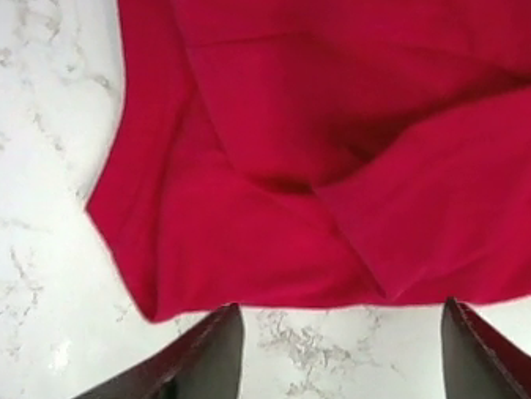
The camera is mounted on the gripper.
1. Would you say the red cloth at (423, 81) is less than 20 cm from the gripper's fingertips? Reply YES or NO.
YES
